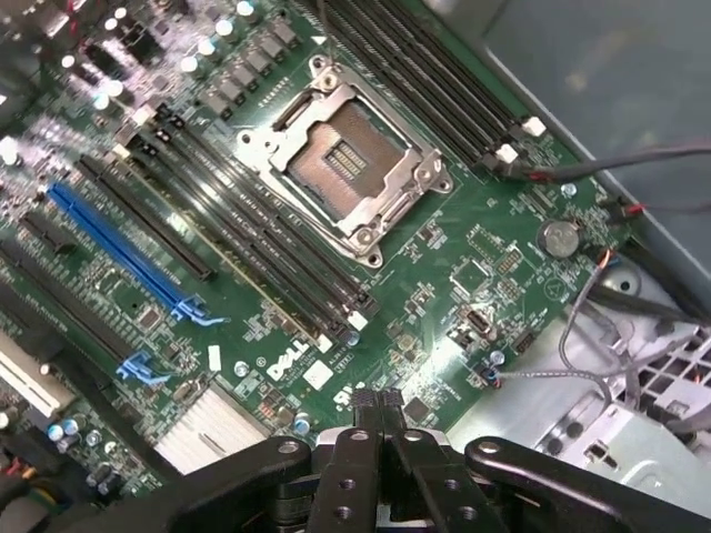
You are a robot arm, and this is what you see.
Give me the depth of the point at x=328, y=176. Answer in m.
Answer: 0.236
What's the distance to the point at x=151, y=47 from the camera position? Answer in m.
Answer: 0.232
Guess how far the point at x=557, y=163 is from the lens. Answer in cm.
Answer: 24.4
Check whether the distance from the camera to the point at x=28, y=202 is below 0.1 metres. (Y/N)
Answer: N
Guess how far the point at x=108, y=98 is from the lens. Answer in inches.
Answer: 8.9
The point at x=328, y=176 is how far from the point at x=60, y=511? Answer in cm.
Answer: 21.3
